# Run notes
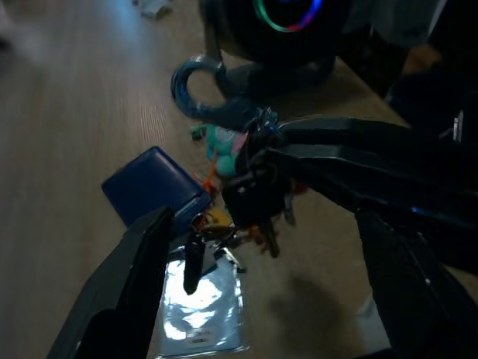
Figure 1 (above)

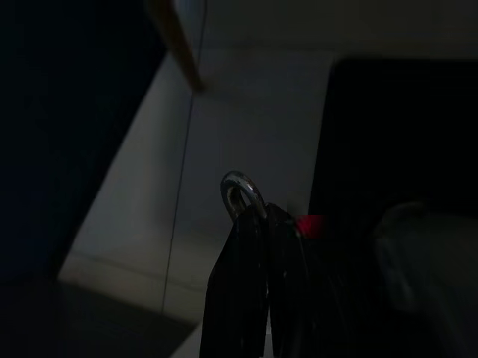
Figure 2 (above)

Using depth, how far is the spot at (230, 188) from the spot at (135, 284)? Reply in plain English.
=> 0.726 metres
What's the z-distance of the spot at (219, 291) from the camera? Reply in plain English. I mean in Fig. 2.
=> Estimated at 0.069 metres.
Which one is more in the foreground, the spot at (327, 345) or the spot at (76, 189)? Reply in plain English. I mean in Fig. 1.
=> That would be the spot at (327, 345).
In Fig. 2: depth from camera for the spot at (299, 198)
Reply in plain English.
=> 0.608 metres, roughly.
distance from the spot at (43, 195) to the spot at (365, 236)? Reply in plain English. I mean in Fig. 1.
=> Estimated: 0.304 metres.
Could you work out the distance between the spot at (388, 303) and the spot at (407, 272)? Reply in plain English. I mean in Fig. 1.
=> I get 0.012 metres.
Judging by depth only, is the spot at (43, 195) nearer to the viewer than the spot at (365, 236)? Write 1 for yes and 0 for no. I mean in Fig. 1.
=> 0
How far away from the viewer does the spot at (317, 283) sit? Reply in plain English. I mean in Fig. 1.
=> It's 0.226 metres away.
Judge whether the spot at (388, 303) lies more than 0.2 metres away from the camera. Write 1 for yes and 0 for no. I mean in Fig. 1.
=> 0
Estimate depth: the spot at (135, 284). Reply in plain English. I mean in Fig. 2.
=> The camera is 0.734 metres from the spot at (135, 284).
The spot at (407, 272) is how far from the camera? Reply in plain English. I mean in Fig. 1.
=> The spot at (407, 272) sits about 0.073 metres away.
